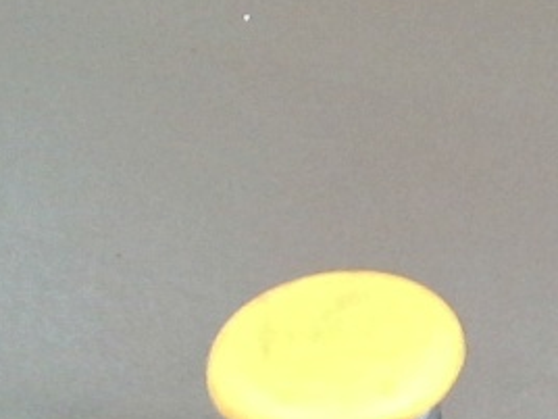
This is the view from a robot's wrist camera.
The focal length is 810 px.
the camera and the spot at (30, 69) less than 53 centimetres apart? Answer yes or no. yes
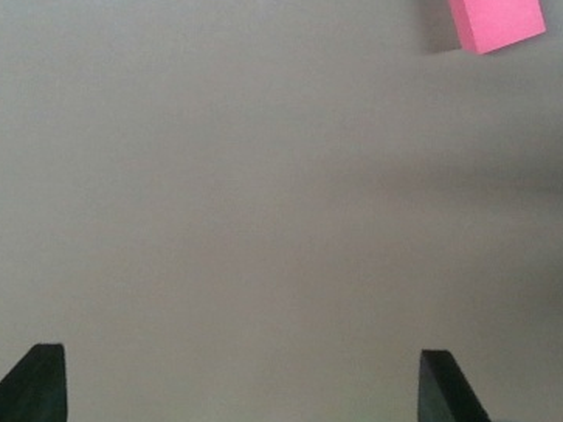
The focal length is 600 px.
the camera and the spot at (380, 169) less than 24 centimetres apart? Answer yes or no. no
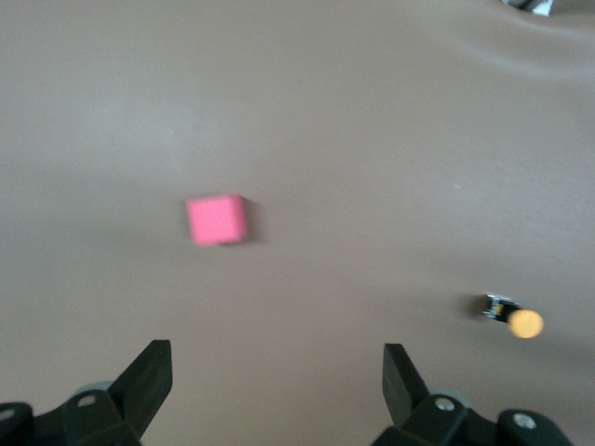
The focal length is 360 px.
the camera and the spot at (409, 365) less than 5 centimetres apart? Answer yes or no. no
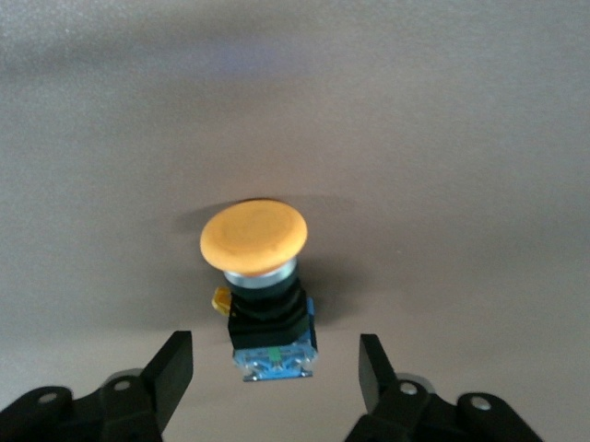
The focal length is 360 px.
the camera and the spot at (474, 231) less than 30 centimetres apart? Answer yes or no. yes
